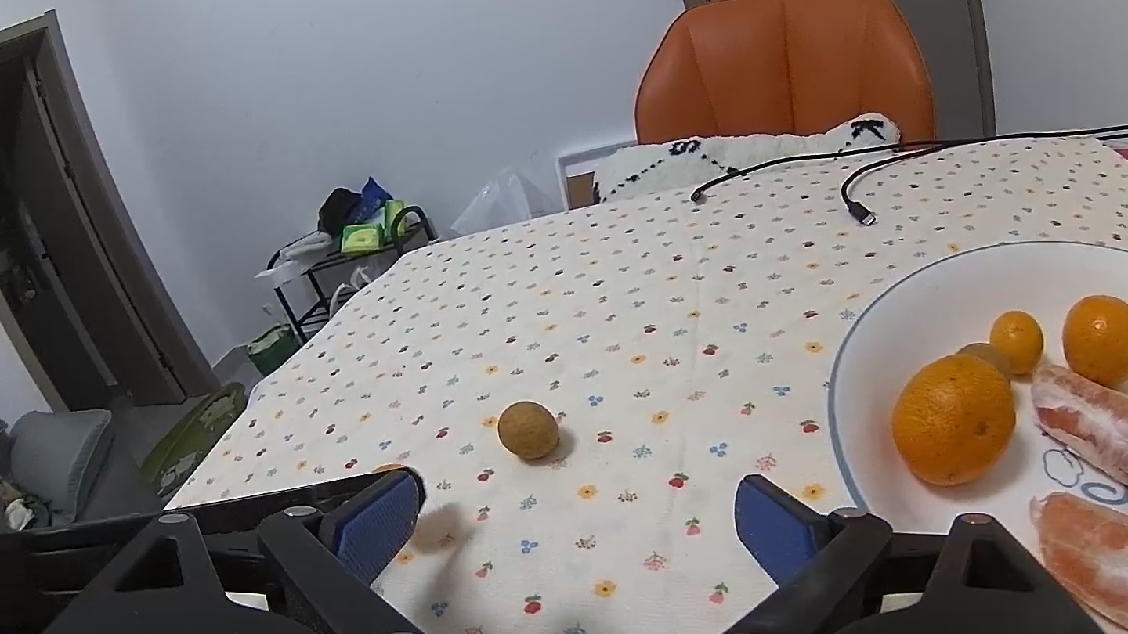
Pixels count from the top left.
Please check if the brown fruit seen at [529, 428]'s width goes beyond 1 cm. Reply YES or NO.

YES

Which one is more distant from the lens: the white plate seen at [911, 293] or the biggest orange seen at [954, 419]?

the white plate

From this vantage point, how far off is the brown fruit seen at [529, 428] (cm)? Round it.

approximately 25 cm

